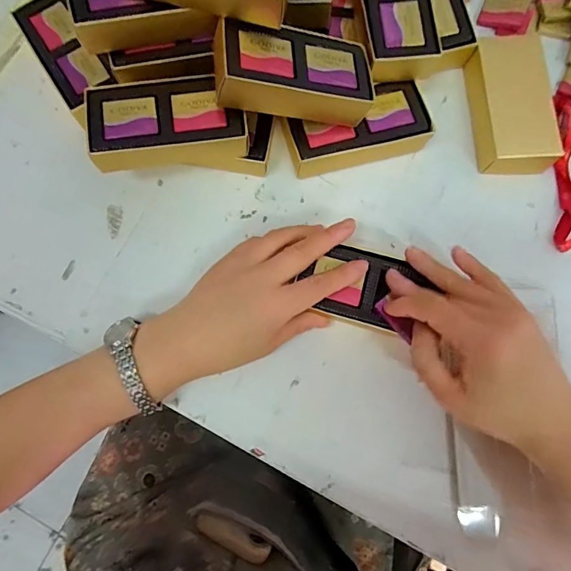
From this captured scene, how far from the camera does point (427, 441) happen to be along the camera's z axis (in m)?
0.335

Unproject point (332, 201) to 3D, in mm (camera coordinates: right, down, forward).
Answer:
(39, -72, 368)

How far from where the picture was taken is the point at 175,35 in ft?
1.027

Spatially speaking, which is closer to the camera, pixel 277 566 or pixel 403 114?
pixel 403 114

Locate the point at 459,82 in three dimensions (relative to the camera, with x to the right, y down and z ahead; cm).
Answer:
(15.9, -18.8, 39.7)

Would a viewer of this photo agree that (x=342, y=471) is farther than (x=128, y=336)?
Yes

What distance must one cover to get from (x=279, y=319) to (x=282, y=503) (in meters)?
0.269

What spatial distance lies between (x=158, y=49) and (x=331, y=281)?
0.713 feet

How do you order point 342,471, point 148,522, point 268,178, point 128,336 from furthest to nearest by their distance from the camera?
point 148,522
point 268,178
point 342,471
point 128,336

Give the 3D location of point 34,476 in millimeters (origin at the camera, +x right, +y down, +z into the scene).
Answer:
(-174, 131, 298)

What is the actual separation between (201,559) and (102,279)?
260mm

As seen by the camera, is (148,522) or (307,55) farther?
(148,522)

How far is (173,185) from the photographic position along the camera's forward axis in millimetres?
361

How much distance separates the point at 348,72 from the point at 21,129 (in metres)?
0.280

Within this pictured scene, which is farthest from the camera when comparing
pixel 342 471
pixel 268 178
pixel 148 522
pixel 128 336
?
pixel 148 522

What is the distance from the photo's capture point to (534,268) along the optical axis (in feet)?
1.194

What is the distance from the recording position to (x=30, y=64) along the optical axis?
37.6 cm

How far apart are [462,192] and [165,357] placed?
11.04 inches

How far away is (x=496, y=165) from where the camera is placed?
0.360m

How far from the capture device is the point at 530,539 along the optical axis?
322 millimetres

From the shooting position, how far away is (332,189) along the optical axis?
0.371 m

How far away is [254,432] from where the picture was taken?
329 millimetres

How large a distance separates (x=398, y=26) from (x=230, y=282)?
0.778 feet
